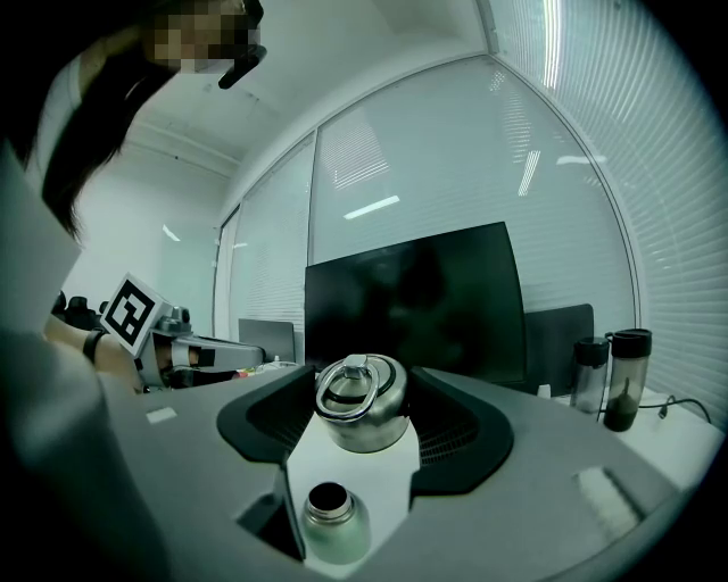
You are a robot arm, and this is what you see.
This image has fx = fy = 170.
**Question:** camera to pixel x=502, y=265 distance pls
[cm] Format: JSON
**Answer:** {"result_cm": 30.3}

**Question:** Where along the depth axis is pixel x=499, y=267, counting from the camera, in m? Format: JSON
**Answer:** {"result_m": 0.304}

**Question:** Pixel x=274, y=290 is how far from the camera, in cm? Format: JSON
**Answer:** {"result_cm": 97.4}

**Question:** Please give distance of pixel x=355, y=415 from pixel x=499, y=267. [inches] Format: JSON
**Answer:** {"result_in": 15.2}

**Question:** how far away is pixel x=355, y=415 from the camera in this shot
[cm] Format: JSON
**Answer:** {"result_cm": 6.5}

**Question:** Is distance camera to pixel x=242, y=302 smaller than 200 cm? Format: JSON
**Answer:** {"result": true}

